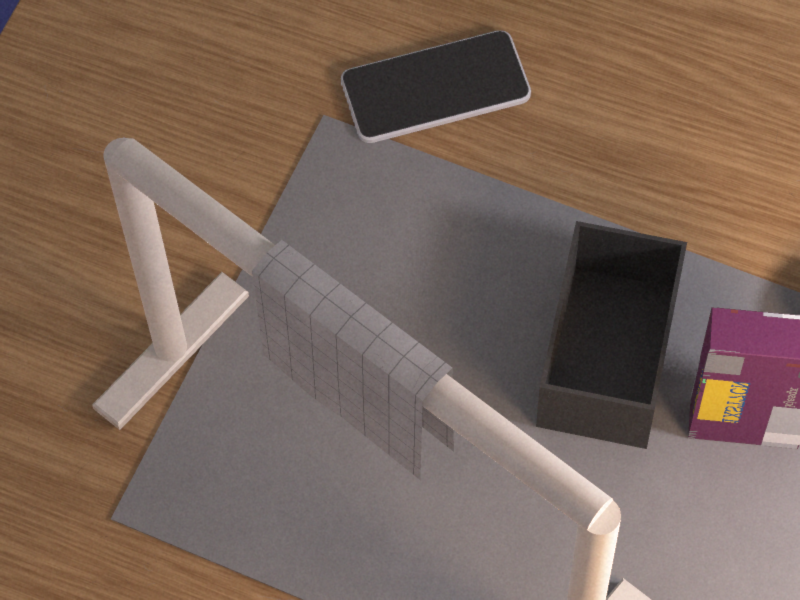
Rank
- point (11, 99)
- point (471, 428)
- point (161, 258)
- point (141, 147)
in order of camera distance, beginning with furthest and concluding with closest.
point (11, 99) → point (161, 258) → point (141, 147) → point (471, 428)

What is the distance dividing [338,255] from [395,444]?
37.2cm

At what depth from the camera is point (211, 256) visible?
1.98 meters

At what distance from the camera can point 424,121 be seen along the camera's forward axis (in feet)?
6.65

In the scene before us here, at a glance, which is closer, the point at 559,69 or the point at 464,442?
the point at 464,442

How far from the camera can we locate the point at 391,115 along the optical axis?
6.659 ft

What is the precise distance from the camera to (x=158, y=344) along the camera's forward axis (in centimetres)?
189.8

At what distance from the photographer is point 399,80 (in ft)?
6.71

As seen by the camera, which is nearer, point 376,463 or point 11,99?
point 376,463

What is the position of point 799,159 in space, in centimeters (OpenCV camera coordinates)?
(34.8, -12.2, 201.5)

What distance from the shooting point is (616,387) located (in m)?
1.92

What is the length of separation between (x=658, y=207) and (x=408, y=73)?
252 millimetres

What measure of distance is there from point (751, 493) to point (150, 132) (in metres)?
0.61

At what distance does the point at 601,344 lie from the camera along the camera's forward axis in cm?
193.3

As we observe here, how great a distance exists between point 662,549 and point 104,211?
56.2 centimetres

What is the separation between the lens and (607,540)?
152.1 cm

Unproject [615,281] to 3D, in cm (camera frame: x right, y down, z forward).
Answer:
(18.2, -1.6, 195.9)
